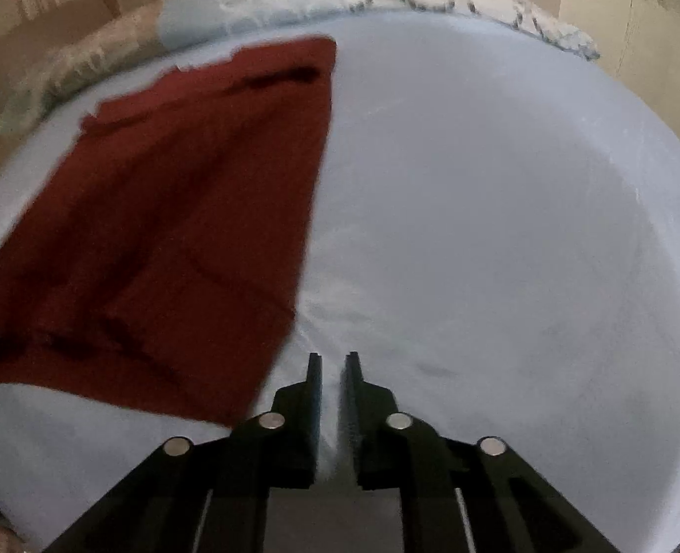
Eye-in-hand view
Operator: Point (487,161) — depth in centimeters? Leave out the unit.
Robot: 21.8
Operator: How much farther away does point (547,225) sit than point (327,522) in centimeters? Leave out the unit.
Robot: 8.3
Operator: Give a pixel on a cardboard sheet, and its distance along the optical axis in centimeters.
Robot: Cardboard sheet not visible
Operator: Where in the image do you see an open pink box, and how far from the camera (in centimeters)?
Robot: Not found
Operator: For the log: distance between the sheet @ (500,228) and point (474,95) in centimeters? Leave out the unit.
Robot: 21.9
